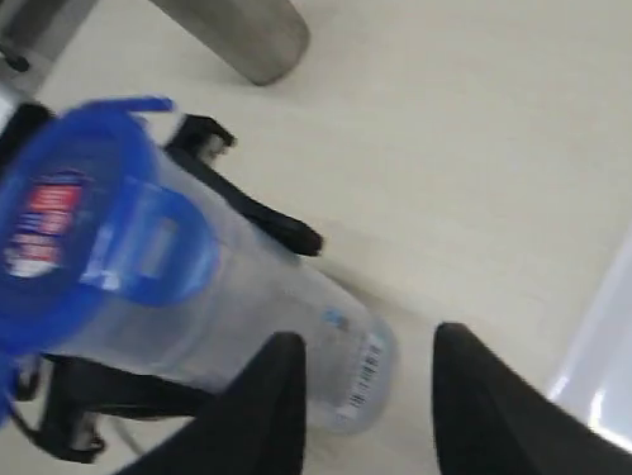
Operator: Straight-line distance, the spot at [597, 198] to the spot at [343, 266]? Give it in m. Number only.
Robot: 0.145
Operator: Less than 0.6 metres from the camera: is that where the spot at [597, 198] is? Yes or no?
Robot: yes
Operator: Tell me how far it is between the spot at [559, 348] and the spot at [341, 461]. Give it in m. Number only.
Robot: 0.122
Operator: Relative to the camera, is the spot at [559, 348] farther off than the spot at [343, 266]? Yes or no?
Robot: no
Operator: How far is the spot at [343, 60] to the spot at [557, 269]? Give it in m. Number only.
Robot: 0.240
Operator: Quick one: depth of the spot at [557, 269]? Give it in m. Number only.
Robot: 0.299
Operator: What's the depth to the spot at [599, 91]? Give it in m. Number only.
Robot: 0.330
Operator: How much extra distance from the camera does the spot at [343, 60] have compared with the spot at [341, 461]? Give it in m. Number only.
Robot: 0.143
